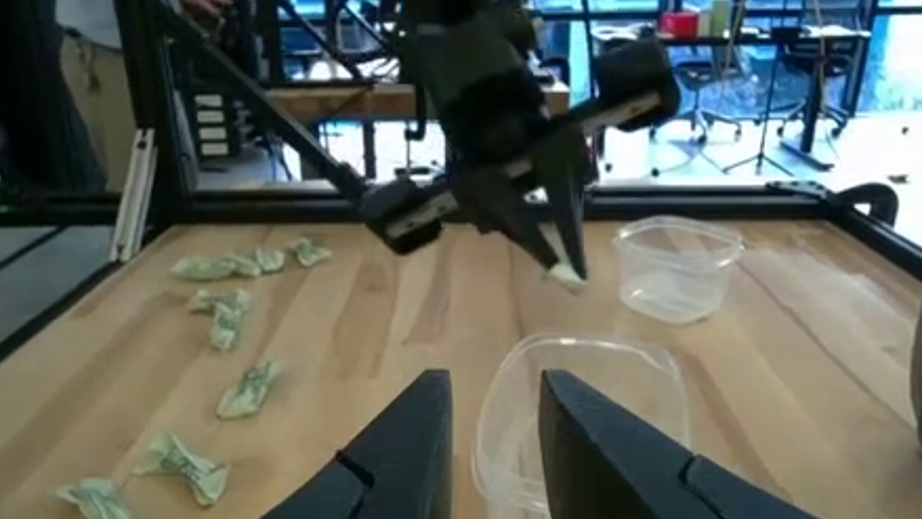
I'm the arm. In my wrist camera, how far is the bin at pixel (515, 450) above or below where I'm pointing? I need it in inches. 6.2 inches down
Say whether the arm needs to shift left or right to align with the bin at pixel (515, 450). right
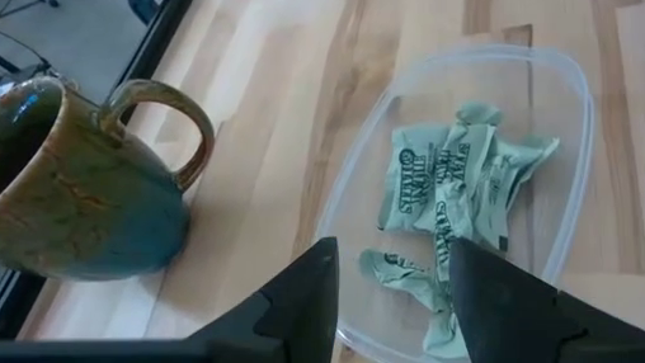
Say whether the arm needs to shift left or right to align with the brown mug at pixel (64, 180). left
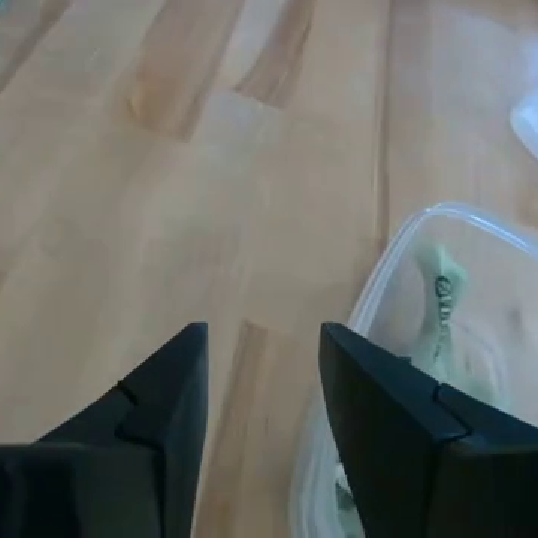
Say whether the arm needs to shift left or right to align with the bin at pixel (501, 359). right
